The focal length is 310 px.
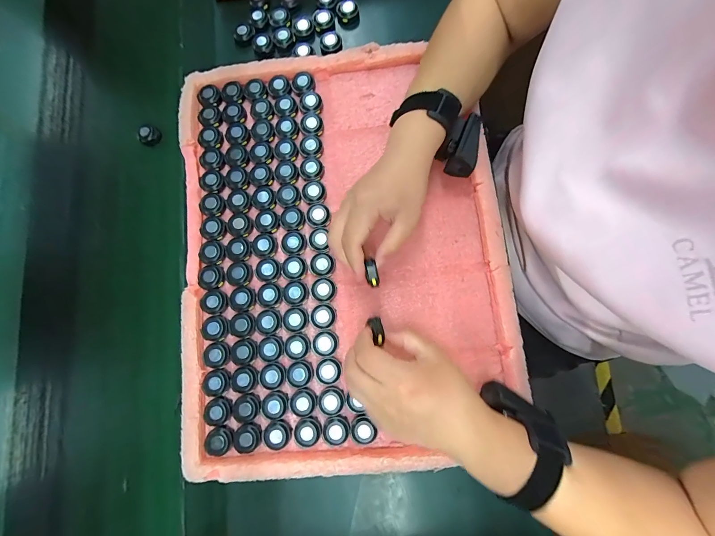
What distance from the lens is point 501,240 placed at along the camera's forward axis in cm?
35.2

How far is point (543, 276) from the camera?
36.9cm

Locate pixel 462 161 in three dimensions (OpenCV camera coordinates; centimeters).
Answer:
(11.1, -11.3, 32.9)

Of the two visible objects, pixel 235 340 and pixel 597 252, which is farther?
pixel 235 340

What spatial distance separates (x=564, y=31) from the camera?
0.241 meters

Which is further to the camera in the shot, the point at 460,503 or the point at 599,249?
the point at 460,503

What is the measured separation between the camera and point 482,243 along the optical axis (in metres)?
0.366

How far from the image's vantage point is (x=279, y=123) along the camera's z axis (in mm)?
402

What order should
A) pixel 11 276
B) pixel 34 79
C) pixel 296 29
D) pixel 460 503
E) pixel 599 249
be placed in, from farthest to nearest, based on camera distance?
pixel 34 79 → pixel 11 276 → pixel 296 29 → pixel 460 503 → pixel 599 249

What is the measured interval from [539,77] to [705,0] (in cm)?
9.8

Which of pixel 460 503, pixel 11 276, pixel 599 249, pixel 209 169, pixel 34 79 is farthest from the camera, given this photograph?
pixel 34 79

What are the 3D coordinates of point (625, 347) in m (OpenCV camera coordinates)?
(0.299, 0.088, 0.345)

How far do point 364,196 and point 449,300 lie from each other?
165 mm

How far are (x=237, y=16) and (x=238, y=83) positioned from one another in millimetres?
133

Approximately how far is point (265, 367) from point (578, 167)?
14.28 inches

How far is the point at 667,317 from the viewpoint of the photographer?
0.198 meters

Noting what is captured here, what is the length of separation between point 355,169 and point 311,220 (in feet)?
0.290

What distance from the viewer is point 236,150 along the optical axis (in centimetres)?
39.6

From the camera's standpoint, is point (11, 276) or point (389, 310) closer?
point (389, 310)

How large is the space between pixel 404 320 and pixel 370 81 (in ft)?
1.036

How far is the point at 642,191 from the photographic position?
0.729 feet

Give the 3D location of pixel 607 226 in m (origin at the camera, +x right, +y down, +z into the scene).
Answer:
(0.193, -0.032, 0.240)

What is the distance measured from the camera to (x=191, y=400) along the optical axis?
1.139ft
